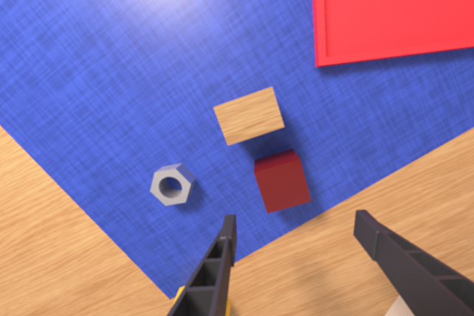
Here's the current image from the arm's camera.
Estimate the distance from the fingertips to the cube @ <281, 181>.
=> 64 millimeters
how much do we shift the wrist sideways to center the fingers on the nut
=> 122 millimeters to the left
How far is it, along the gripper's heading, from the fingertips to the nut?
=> 101 millimeters
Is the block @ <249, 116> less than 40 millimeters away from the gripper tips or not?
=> No
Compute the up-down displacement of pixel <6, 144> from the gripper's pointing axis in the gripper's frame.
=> 31 millimeters up
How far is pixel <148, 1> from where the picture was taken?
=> 195 millimeters
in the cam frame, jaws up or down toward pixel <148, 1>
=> Up
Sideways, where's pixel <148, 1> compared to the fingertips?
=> 122 millimeters to the left
